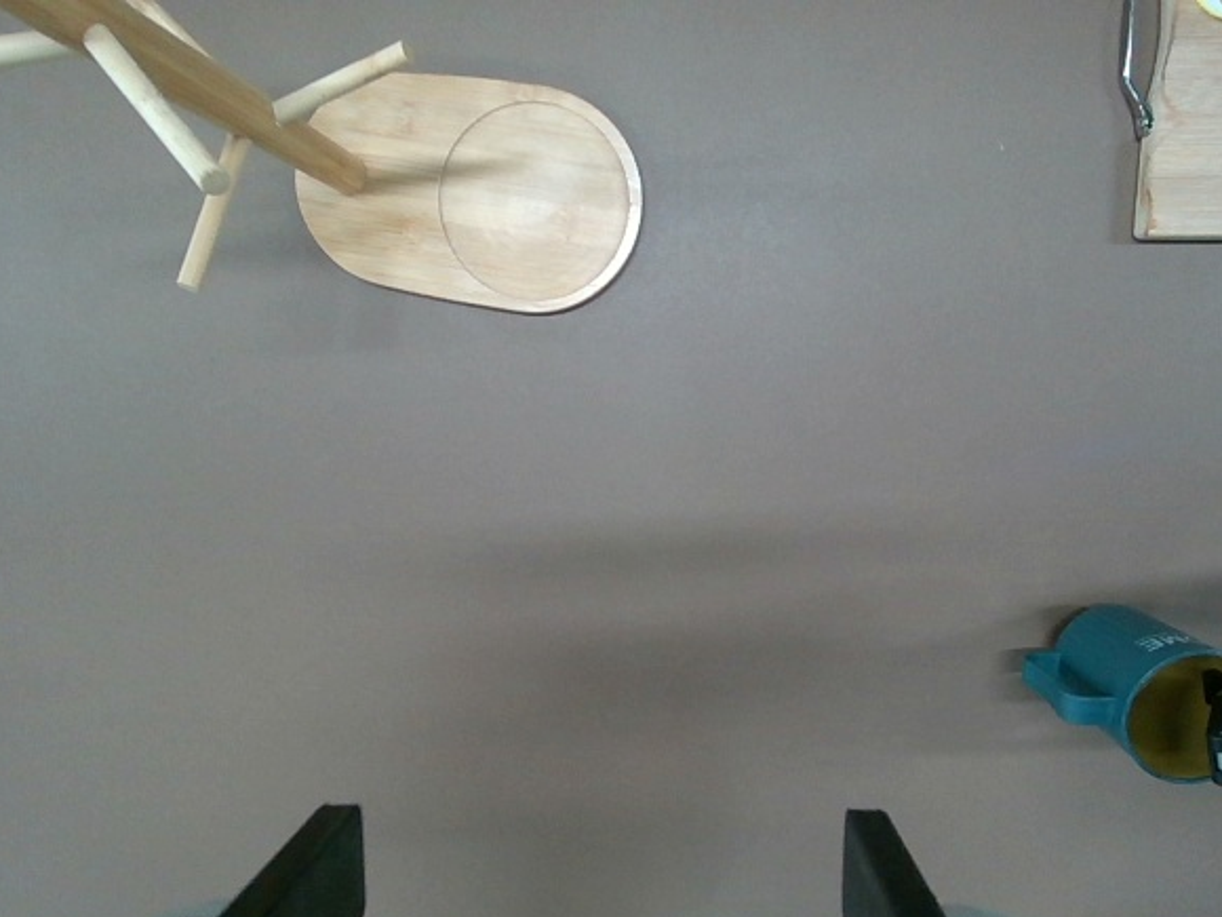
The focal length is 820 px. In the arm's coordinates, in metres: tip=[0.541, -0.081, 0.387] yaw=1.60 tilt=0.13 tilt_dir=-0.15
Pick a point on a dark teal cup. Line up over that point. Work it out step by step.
Dark teal cup: pixel (1121, 673)
Spot straight below the gripper: (655, 484)
Gap right in the picture: about 0.268 m
Gap up in the picture: about -0.096 m
Picture right, in the arm's axes = (cos(yaw), sin(yaw)) = (cos(1.60), sin(1.60)) = (-0.029, 1.000)
Picture up, in the arm's axes = (-sin(yaw), cos(yaw)) = (-1.000, -0.029)
Move = gap right * picture right + gap up * picture up = 0.268 * (-0.029, 1.000) + (-0.096) * (-1.000, -0.029) = (0.088, 0.271) m
Target = tip + move = (0.541, -0.081) + (0.088, 0.271) = (0.629, 0.190) m
Length of the move = sqrt(0.088^2 + 0.271^2) = 0.285 m
Lined up before the move (within 0.02 m)? 0.285 >= 0.02, so no
